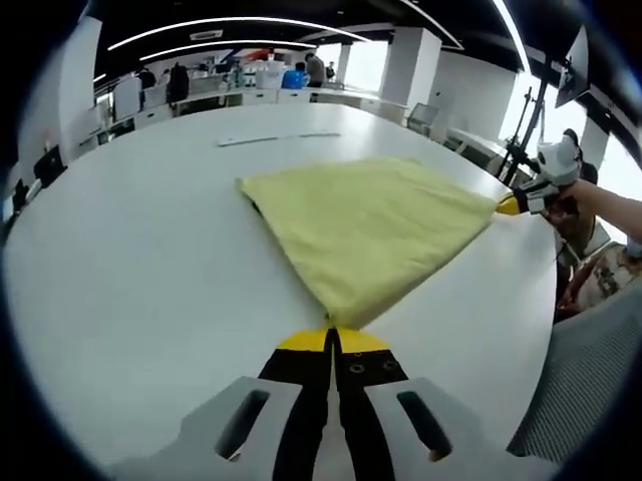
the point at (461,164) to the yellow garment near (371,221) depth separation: 30.1 centimeters
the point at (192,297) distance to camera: 13.0 centimeters
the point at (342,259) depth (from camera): 17.7 centimeters
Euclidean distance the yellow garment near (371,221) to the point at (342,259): 6.7 centimeters
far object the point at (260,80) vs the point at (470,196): the point at (260,80)
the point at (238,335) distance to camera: 11.8 centimeters
